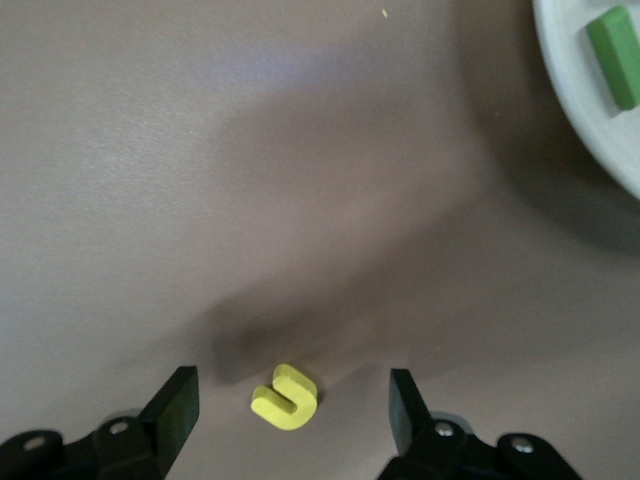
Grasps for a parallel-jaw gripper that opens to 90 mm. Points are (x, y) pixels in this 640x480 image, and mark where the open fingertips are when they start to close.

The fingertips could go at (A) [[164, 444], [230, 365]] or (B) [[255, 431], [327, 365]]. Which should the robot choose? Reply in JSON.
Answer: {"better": "B", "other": "misses"}

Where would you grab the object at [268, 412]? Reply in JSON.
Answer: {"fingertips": [[245, 365], [327, 427]]}

